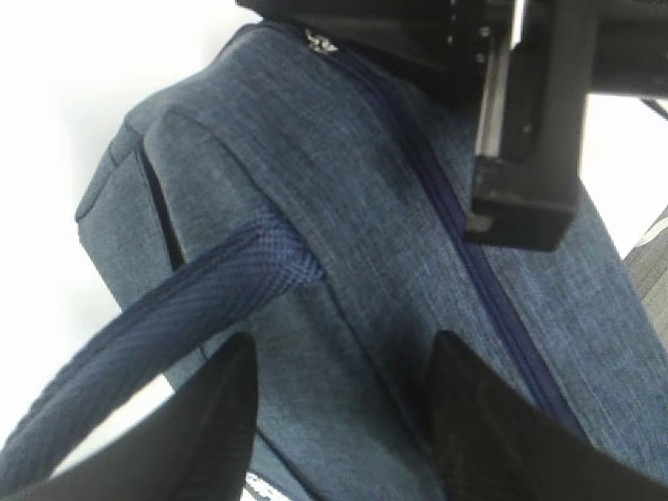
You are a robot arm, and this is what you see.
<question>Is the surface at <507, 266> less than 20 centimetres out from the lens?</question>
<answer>Yes</answer>
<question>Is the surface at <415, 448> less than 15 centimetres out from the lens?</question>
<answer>Yes</answer>
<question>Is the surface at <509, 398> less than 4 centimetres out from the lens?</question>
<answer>No</answer>
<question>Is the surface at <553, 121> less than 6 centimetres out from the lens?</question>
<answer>No</answer>
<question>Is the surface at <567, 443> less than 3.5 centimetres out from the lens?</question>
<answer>No</answer>
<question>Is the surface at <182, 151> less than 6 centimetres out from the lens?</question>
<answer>No</answer>
